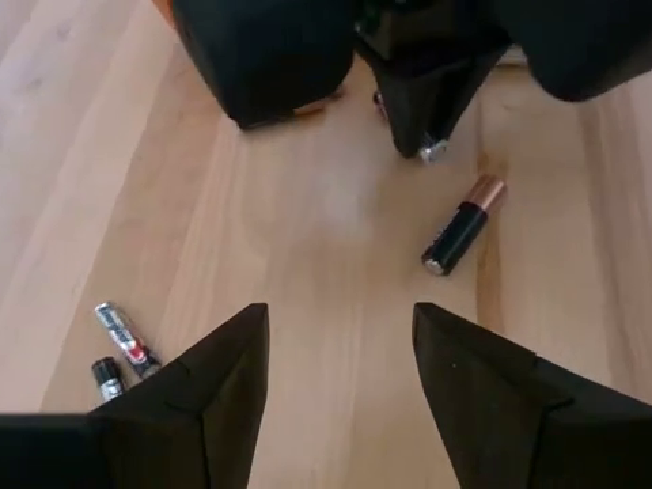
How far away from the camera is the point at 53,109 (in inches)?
10.86

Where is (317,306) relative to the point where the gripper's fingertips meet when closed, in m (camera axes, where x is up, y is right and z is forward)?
(-0.007, -0.009, 0.084)

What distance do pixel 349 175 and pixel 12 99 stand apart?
24.1 cm

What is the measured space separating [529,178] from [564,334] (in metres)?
0.073

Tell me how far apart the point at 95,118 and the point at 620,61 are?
268mm

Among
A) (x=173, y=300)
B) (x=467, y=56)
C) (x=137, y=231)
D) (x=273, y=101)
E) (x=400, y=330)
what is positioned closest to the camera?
(x=273, y=101)

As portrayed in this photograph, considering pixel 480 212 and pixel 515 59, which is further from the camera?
pixel 515 59

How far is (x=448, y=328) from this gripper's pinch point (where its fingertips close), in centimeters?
2.7

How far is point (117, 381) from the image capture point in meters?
0.185

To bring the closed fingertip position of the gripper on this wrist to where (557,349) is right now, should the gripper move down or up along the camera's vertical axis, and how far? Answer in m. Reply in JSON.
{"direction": "down", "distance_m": 0.020}

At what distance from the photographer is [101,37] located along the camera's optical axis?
0.987ft

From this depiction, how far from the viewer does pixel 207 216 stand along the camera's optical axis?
22.2 centimetres

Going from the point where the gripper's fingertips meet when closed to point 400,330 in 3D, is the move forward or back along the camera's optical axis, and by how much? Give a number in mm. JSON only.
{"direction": "forward", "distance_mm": 74}

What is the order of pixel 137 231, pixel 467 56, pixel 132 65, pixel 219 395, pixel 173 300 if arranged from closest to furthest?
pixel 219 395
pixel 467 56
pixel 173 300
pixel 137 231
pixel 132 65

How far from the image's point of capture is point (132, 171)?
9.55 inches

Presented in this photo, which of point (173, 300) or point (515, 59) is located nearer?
point (173, 300)

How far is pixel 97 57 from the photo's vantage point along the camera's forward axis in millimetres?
292

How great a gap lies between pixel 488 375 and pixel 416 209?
140 mm

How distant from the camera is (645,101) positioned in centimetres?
21.5

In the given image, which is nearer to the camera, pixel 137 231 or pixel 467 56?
pixel 467 56

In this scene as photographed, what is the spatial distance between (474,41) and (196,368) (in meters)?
0.151

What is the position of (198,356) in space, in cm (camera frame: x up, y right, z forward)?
(-1.9, -2.2, 7.5)

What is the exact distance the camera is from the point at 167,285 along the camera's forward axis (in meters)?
0.208

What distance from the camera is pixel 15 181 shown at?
0.253 meters

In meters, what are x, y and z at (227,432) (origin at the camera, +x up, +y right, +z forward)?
(-0.030, -0.016, 0.069)

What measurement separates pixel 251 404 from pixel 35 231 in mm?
212

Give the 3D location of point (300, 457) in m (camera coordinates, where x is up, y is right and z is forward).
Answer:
(-0.082, -0.010, 0.167)
